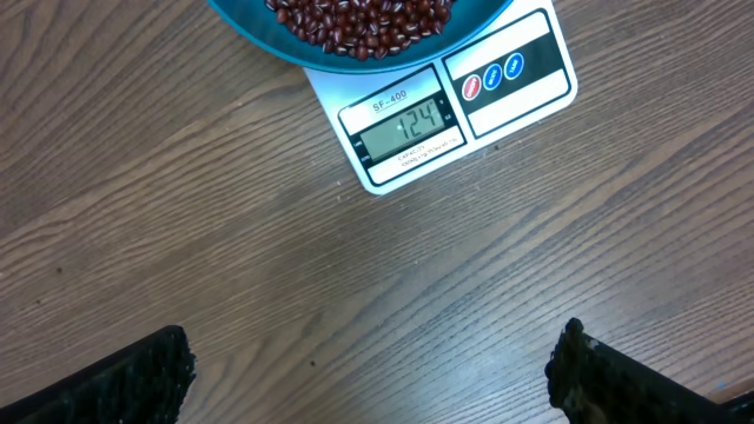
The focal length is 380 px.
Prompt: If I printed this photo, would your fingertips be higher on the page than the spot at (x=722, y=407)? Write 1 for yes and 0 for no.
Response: 1.

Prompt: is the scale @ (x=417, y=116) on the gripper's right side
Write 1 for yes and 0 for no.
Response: 1

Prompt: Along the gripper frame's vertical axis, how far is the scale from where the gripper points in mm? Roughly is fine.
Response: Approximately 20 millimeters up.

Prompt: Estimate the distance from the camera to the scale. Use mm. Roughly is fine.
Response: Looks like 247 millimeters.

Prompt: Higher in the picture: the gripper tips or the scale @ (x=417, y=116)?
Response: The scale @ (x=417, y=116) is higher in the picture.

